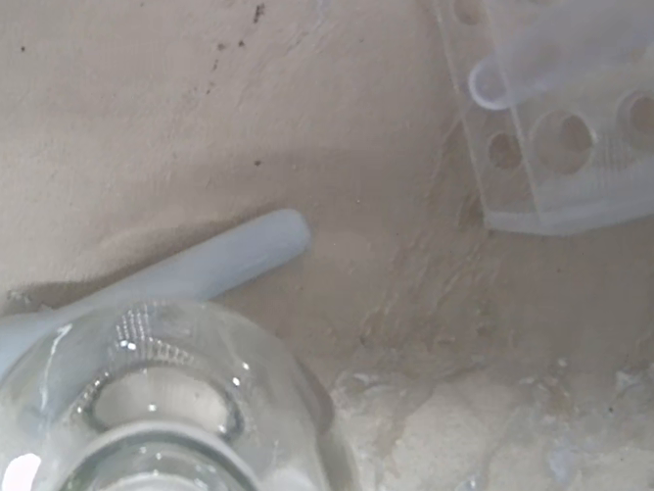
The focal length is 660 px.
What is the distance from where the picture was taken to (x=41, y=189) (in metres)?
0.176

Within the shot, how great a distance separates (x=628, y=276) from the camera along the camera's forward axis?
0.698ft

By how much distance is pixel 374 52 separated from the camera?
194 millimetres

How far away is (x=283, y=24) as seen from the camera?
0.615 ft

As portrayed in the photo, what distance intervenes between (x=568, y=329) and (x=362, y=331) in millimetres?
56

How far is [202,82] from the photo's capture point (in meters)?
0.184

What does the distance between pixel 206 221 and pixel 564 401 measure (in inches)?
4.30

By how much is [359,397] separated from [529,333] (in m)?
0.050

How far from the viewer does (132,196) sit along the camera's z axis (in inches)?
7.16

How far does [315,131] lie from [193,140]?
0.035 m

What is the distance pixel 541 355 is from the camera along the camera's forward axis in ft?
0.686

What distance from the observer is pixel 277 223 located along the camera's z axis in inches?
7.14

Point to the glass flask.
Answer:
(160, 405)

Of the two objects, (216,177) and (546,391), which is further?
(546,391)

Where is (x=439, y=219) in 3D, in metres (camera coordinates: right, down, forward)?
(0.028, -0.008, 0.201)

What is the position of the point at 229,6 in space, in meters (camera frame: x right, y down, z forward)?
(-0.028, -0.064, 0.184)
